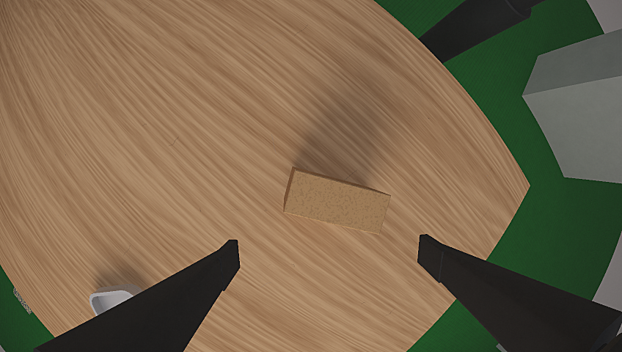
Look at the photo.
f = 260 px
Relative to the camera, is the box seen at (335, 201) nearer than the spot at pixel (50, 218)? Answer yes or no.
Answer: yes
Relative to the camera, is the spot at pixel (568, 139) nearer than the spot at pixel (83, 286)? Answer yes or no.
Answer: no
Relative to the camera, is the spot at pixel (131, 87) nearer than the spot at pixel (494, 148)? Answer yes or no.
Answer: yes
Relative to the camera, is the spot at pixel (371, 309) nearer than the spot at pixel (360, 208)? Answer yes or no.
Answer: no
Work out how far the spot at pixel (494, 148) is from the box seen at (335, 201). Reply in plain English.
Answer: Approximately 25.1 cm.
